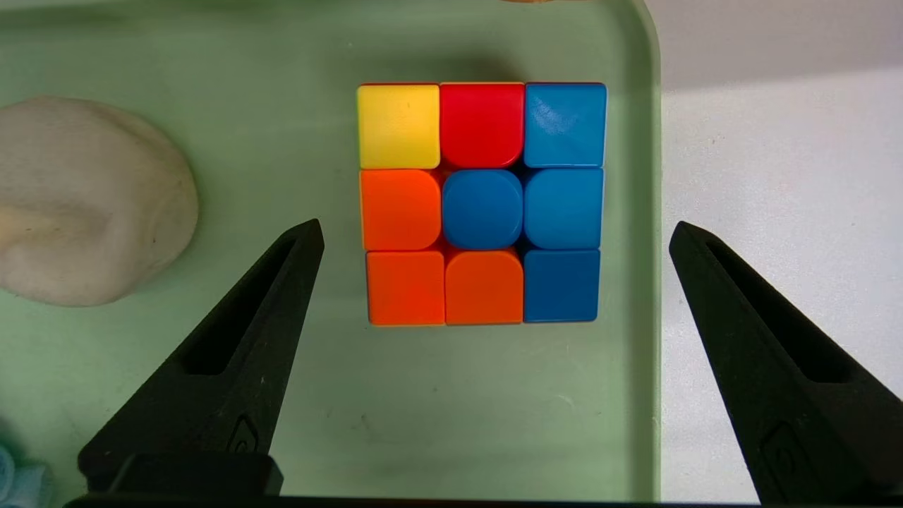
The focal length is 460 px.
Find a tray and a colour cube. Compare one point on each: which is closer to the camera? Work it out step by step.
Tray: pixel (475, 411), depth ≈ 17.5 cm
Colour cube: pixel (484, 150), depth ≈ 10.2 cm
Depths: 10.2 < 17.5
Answer: colour cube
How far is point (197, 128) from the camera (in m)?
0.154
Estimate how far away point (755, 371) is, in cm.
8.1
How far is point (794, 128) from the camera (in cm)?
16.0
